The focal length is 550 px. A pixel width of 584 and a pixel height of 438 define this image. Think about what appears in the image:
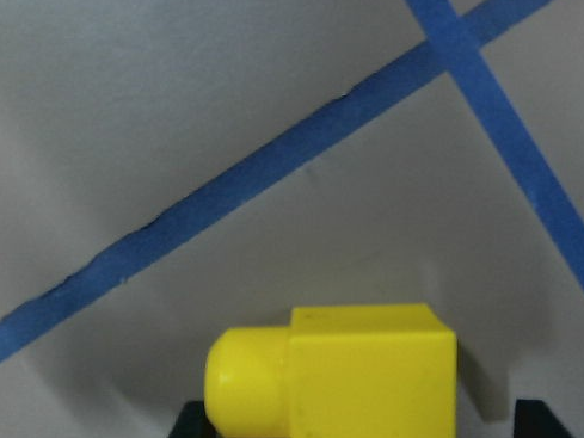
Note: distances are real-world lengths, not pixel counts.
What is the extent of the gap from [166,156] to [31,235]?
42 mm

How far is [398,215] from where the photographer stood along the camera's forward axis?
152 millimetres

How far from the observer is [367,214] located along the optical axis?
15.2cm

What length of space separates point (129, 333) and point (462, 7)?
127 millimetres

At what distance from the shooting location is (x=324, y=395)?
0.12 meters

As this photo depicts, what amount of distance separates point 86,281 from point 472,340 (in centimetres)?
10.8

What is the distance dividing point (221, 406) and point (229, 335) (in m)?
0.02

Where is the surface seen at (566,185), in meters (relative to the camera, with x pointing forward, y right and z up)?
(0.151, 0.077, 0.009)

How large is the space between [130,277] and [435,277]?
0.08m

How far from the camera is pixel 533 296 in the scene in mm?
153

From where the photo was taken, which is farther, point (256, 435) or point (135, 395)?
point (135, 395)

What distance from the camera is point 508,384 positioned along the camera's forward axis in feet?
0.51

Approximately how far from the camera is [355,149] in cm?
15.1

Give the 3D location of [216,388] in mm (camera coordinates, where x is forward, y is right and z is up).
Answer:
(129, -17, -39)

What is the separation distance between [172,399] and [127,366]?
1.5 cm

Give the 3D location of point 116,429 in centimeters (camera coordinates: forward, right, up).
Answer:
(15.7, -4.8, -5.8)

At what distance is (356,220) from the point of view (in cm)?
15.2

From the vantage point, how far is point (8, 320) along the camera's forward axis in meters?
0.15

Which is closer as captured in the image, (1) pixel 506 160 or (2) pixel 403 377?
(2) pixel 403 377

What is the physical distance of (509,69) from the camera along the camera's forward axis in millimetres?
149

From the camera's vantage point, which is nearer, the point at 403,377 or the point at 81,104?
the point at 403,377
